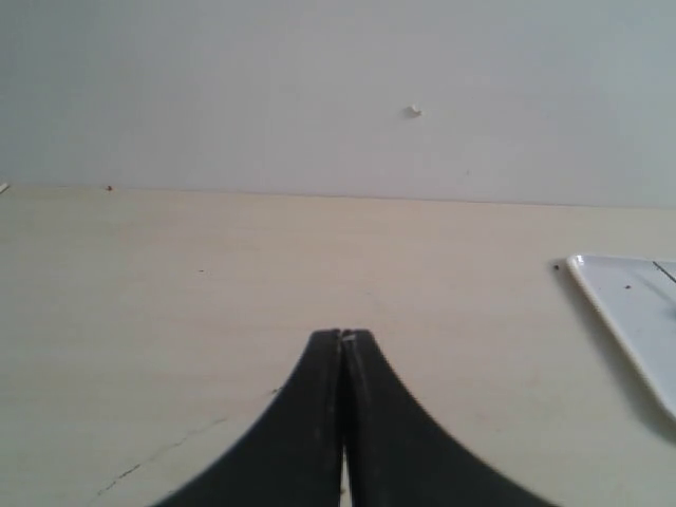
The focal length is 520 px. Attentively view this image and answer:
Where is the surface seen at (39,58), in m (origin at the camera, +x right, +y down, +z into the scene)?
(-0.339, -0.196, 0.600)

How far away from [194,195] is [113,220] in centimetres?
10.9

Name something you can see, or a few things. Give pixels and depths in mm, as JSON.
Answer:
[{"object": "tray", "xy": [623, 306], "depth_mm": 513}]

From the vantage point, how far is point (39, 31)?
0.585m

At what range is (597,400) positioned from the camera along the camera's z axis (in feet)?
1.313

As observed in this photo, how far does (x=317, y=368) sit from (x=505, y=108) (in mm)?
643

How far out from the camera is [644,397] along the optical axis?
1.334ft

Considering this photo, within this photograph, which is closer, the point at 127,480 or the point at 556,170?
the point at 127,480

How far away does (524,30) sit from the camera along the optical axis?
2.054 feet

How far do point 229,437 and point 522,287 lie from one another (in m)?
0.330

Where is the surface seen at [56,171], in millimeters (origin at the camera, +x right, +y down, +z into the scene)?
(-356, -74, 668)

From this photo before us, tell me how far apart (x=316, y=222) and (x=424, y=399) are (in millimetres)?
297

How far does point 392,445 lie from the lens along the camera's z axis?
0.236ft

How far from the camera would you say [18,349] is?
1.343 feet

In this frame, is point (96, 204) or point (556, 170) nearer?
point (96, 204)

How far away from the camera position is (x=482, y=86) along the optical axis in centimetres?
65.5

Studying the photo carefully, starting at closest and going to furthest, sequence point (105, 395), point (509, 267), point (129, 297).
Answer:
1. point (105, 395)
2. point (129, 297)
3. point (509, 267)

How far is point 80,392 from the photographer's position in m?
0.374
